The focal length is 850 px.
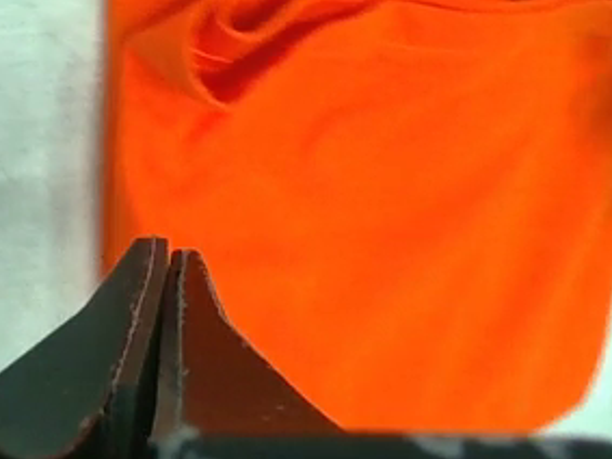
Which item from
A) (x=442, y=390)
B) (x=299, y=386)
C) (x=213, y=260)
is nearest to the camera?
(x=213, y=260)

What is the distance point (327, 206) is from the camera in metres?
0.244

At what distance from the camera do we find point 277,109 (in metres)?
0.217

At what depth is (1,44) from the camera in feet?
0.537

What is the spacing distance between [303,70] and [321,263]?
5.9 cm

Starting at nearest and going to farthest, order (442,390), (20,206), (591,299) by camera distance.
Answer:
1. (20,206)
2. (442,390)
3. (591,299)

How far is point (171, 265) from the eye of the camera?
13.0 centimetres

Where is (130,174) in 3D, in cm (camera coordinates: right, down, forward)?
(-4.0, -1.3, 19.3)

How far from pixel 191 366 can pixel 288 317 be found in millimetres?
157

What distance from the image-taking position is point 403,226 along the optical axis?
0.882 ft

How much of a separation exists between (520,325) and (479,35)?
11.9 cm

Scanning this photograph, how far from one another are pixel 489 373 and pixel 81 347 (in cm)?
25.2

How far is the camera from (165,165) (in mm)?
199

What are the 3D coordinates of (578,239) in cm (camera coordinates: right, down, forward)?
(10.1, 0.3, 33.5)

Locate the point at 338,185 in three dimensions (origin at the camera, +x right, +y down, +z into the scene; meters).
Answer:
(0.009, -0.013, 0.245)

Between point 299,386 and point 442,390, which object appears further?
point 442,390

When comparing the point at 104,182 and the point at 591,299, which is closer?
the point at 104,182

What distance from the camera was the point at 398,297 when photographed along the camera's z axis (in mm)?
278

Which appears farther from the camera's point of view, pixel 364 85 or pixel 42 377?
pixel 364 85

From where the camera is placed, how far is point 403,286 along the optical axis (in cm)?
27.8

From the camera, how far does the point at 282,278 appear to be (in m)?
0.240

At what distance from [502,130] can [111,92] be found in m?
0.148

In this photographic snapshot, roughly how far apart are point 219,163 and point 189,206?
13mm
